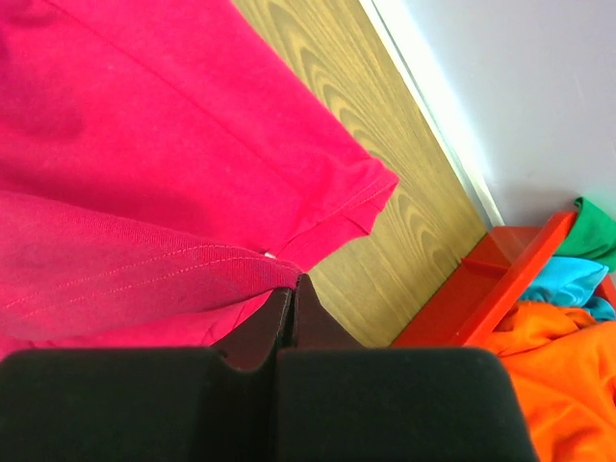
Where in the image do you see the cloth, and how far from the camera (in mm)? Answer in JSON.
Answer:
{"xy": [145, 173], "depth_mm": 230}

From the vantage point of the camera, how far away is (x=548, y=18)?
22.9 cm

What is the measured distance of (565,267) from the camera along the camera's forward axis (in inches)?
11.61

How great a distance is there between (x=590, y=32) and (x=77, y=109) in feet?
0.981

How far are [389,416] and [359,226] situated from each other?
0.266 m

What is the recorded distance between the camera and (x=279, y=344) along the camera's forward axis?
3.25 inches

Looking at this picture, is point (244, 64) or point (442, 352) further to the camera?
point (244, 64)

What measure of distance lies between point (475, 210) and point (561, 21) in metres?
0.169

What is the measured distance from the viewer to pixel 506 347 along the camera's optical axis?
28.0cm

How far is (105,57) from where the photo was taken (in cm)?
21.3

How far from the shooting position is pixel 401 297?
0.332 m

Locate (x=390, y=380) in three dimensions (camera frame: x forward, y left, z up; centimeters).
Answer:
(3.2, -0.7, -1.2)

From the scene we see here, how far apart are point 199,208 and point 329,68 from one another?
0.140m

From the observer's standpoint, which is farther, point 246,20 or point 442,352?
point 246,20

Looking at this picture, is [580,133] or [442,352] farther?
[580,133]

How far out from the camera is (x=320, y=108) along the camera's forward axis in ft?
0.878

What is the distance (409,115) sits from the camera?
1.027 ft

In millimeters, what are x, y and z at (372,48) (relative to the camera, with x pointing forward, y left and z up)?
(291, -47, 143)
